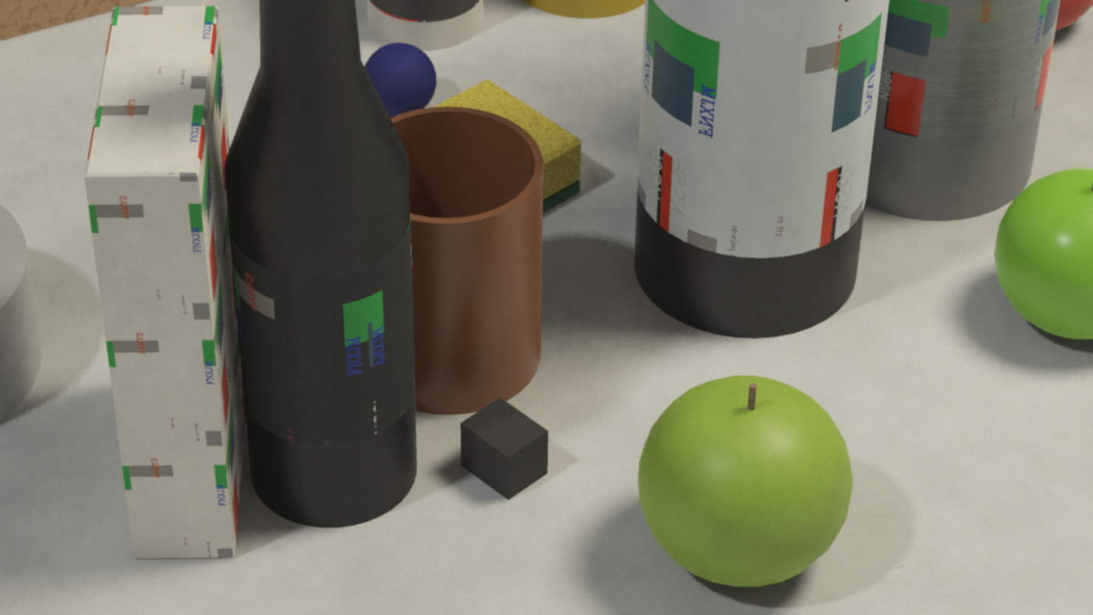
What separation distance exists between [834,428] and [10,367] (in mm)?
302

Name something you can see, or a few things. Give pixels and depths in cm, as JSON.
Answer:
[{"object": "ball", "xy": [402, 77], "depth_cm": 108.2}, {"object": "box", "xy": [169, 278], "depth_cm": 82.4}]

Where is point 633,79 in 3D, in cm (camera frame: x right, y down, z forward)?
(3.8, -9.8, 112.6)

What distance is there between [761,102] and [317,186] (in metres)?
0.18

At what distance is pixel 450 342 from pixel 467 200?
0.07 metres

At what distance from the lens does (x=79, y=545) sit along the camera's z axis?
911 mm

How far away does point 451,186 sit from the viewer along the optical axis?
97.7 cm

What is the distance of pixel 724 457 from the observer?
0.86 meters

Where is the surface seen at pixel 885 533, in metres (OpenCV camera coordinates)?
(0.119, 0.080, 0.920)

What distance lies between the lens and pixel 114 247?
2.675ft

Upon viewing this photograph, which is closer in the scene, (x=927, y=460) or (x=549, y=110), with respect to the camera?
(x=927, y=460)

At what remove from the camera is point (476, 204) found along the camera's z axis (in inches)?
38.62

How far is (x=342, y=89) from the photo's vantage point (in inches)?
32.19

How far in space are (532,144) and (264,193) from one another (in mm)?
141

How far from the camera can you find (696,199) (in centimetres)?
96.4

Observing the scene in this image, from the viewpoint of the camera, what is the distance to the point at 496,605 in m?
0.89

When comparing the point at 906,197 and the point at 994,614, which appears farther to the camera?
the point at 906,197

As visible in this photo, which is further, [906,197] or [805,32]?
[906,197]
